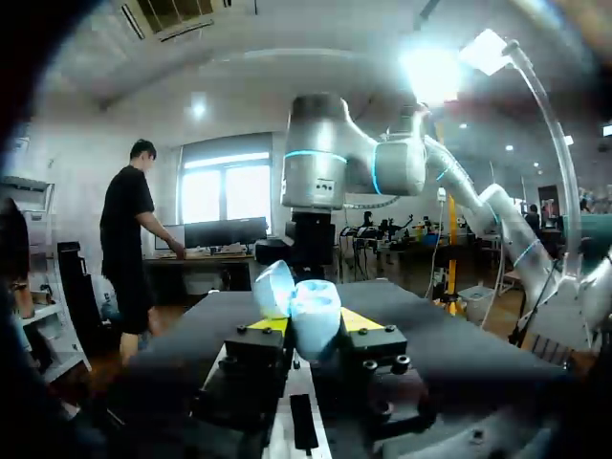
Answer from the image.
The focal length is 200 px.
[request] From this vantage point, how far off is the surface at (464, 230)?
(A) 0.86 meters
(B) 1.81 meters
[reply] B
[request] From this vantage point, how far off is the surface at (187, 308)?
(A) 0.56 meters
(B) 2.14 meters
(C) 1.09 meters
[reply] B
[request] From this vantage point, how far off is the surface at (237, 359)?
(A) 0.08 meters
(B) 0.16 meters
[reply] A
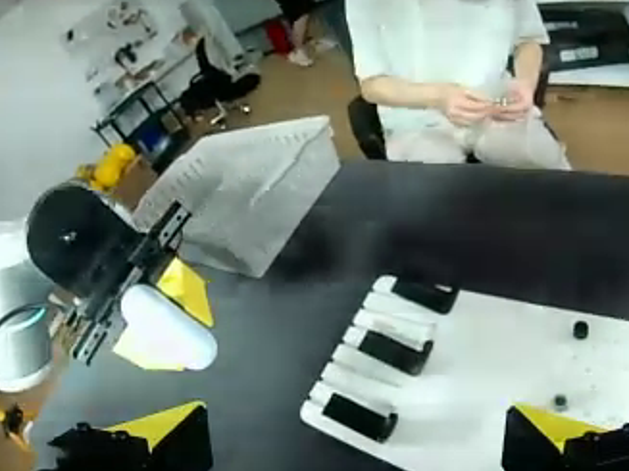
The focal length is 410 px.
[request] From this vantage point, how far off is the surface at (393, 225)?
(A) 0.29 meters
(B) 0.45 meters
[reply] B
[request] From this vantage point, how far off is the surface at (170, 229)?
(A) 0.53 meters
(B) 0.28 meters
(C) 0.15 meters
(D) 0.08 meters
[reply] B
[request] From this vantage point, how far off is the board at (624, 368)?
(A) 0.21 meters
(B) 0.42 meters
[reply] A
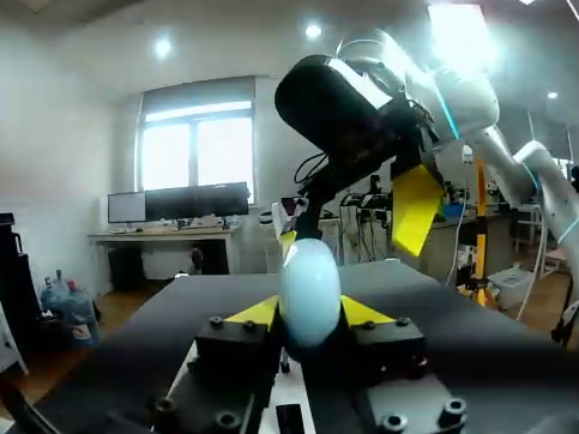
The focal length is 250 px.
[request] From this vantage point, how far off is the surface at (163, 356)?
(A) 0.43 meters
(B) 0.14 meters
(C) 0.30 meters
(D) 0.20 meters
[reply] C
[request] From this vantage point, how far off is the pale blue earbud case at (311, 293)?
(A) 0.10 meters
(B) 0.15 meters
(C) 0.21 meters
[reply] A
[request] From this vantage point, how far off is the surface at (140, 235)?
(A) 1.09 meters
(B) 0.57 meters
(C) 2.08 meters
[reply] C
